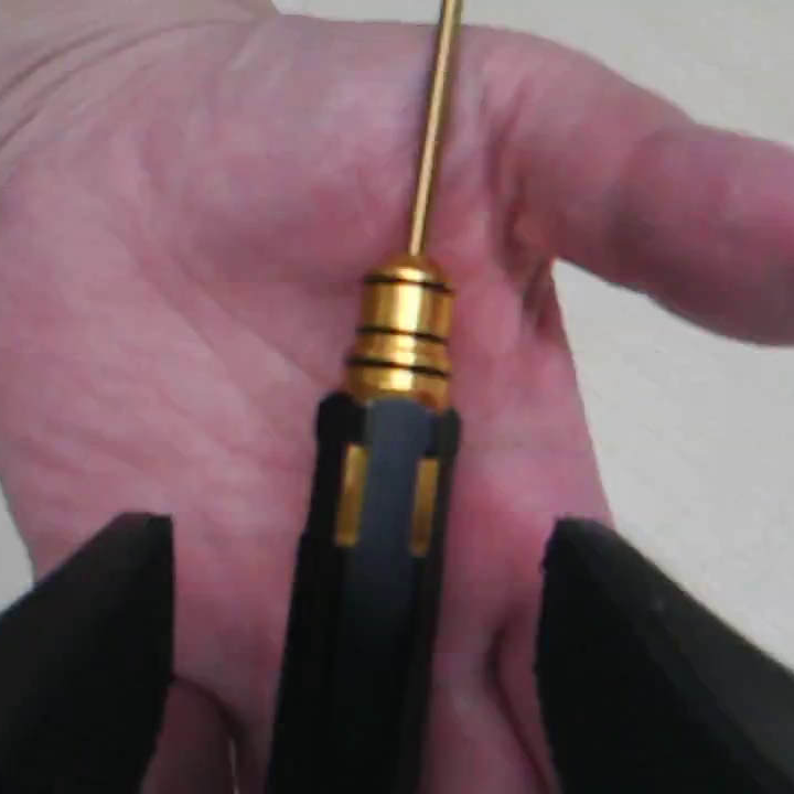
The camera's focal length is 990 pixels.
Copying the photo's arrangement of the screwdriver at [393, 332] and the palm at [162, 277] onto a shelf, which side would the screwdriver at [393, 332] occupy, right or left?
right
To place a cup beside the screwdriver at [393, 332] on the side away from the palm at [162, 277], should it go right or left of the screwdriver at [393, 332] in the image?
right
